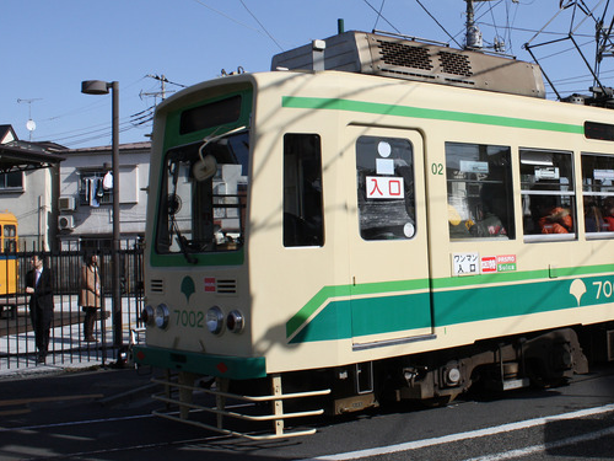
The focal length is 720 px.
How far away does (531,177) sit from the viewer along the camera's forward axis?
7.52 m

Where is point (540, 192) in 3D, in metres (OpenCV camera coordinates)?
(2.48, -0.40, 7.60)

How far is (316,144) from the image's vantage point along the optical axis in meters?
6.10

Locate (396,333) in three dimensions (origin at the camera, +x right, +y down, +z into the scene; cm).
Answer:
(78, 90, 632)

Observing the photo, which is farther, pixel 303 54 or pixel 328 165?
pixel 303 54

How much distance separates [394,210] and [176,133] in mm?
2210

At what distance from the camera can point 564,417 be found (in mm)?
6920

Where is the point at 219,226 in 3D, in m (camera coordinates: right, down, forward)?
(-0.77, -0.03, 6.36)

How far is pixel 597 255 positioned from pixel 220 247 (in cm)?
440

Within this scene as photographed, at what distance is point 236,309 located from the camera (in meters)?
5.91

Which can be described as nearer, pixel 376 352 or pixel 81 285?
pixel 376 352

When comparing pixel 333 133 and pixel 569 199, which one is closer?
pixel 333 133

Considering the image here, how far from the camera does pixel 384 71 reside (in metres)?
7.01

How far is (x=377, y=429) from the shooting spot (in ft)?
21.9

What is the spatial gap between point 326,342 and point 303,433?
0.77 metres

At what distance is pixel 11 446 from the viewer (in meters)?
6.81

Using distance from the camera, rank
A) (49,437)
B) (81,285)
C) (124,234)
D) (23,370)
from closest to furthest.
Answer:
(49,437) → (23,370) → (81,285) → (124,234)

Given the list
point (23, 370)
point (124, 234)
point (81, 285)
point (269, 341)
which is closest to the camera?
point (269, 341)

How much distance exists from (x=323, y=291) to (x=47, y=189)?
28951 millimetres

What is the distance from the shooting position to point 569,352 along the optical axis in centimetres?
776

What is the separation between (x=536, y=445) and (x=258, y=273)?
272 centimetres

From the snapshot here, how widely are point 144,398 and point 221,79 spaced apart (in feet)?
14.8

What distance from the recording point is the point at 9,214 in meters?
25.6
